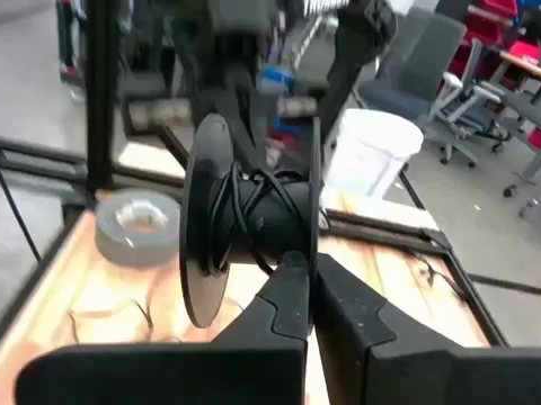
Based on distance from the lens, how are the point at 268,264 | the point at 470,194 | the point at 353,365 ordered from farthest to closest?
the point at 470,194, the point at 268,264, the point at 353,365

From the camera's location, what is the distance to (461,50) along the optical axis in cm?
355.5

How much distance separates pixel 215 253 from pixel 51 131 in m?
2.382

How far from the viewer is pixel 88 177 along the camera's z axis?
652 millimetres

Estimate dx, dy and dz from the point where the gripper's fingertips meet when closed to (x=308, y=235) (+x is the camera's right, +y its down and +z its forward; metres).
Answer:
(0.000, -0.008, 0.007)

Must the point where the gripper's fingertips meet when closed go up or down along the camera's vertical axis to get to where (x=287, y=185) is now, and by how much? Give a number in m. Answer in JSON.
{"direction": "up", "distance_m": 0.025}

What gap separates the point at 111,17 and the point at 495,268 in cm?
251.2

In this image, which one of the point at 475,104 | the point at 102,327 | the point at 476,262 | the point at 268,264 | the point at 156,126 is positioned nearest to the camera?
the point at 268,264

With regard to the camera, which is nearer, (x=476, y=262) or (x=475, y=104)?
(x=476, y=262)

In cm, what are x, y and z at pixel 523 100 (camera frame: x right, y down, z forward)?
(235.4, -94.9, 333.0)

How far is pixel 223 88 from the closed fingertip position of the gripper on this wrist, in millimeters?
224

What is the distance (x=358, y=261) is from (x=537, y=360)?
0.700 metres

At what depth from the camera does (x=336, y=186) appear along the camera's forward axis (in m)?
2.017

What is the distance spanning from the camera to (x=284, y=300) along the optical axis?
73mm

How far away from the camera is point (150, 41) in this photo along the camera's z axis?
2355mm

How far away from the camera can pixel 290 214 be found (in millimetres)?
120

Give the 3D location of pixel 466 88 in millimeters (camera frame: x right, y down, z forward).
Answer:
(1794, -1050, 3302)

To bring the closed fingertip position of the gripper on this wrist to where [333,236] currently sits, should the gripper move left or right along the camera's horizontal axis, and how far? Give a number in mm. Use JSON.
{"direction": "right", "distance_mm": 117}

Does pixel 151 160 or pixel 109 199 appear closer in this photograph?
pixel 109 199

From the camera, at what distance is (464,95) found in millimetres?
3401

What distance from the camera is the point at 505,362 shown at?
1.37 inches

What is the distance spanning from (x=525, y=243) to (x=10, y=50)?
413.2 cm

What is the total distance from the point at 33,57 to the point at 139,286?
3025mm

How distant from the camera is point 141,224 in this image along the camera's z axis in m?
0.624

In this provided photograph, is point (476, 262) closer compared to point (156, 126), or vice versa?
point (156, 126)

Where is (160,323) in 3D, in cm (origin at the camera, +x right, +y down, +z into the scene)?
(-14.9, 16.4, 49.3)

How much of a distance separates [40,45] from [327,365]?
12.127 ft
